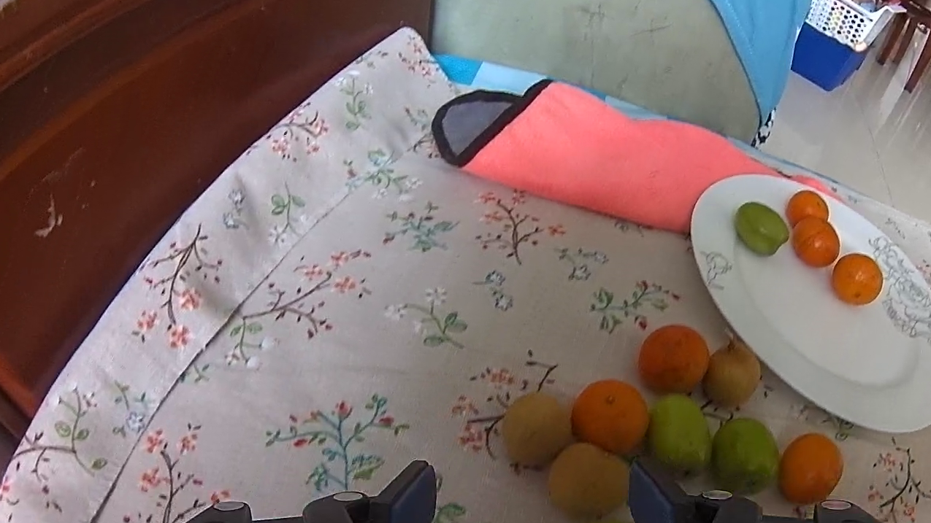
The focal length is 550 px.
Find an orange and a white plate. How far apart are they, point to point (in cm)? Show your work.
Orange: at (674, 354), depth ≈ 23.3 cm
White plate: at (877, 365), depth ≈ 28.0 cm
Gap across the image ≈ 14.4 cm
Depth gap = 28.0 - 23.3 = 4.7 cm
Straight-line distance = sqrt(gap across the image^2 + depth gap^2) = sqrt(14.4^2 + 4.7^2) = 15.1 cm
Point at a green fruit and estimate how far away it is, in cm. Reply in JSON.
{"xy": [743, 443], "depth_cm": 20.9}
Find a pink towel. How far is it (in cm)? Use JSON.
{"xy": [553, 141], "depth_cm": 31.5}
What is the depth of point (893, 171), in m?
1.239
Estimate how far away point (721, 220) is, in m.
0.316
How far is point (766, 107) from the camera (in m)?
0.425
